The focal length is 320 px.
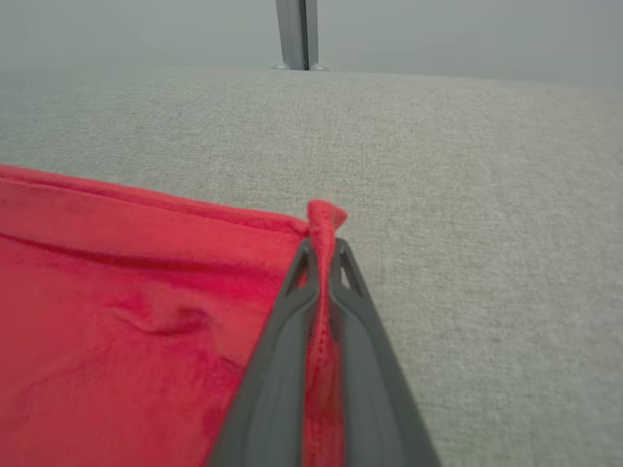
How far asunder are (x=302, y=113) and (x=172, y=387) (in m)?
0.188

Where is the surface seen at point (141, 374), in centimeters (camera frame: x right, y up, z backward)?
(-6.2, -5.1, -11.6)

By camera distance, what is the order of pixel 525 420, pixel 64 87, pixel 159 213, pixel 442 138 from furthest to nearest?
1. pixel 64 87
2. pixel 442 138
3. pixel 159 213
4. pixel 525 420

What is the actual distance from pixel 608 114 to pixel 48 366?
38.2cm

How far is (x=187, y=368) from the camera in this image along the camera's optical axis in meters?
0.116

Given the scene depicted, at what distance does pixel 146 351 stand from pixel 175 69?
27.7 centimetres

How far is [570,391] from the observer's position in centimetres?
10.9

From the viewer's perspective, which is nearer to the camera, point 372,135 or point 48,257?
point 48,257

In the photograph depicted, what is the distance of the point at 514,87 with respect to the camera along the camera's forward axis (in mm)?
267

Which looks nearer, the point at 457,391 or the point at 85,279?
the point at 457,391

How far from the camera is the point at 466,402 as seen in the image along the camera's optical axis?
10.9 cm

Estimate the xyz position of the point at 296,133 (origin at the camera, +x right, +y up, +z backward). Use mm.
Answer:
(-10, 67, -210)

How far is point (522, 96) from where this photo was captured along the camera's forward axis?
250mm

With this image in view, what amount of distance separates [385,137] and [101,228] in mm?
169

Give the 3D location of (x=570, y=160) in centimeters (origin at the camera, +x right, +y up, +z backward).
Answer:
(16.4, 4.6, -18.9)

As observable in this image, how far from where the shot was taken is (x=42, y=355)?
0.121m

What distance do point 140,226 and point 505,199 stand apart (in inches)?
7.40

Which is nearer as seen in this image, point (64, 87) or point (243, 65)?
point (64, 87)

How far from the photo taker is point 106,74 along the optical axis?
0.976 feet

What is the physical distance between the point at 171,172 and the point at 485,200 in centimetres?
17.9

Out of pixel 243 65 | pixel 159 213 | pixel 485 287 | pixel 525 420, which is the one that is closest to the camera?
pixel 525 420

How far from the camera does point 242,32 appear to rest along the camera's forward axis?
1.749 ft

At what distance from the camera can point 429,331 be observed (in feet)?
0.408
